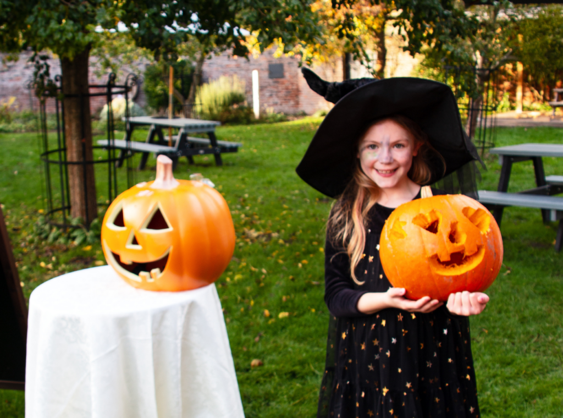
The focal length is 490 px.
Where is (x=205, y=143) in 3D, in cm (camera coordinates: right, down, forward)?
(-151, -130, 977)

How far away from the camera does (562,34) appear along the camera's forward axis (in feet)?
45.7

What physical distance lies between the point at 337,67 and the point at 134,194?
1702 cm

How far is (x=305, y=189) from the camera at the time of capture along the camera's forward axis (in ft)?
24.3

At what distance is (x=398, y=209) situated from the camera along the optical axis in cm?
174

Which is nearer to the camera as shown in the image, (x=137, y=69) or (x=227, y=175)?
(x=227, y=175)

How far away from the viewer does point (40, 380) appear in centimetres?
180

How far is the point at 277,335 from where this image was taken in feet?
11.8

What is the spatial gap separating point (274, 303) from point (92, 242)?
228cm

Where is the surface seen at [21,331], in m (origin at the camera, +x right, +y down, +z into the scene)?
(-1.34, 0.63, 2.52)

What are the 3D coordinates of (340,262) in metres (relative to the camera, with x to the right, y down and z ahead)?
(0.24, 0.22, 1.99)

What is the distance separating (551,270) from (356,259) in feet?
11.0

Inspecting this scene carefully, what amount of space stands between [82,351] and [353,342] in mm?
1015

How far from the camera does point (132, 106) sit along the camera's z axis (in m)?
16.2

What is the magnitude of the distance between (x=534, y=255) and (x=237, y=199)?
3.77 m

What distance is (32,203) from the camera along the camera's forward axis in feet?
22.0

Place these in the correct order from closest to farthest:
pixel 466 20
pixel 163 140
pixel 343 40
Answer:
pixel 466 20 < pixel 163 140 < pixel 343 40

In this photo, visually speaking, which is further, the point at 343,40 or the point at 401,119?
the point at 343,40

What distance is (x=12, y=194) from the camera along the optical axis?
7.04 m

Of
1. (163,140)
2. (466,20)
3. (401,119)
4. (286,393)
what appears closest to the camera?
(401,119)

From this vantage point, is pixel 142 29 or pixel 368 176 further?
pixel 142 29

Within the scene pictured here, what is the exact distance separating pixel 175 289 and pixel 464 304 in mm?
1096

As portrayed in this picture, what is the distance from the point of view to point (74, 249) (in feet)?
16.4
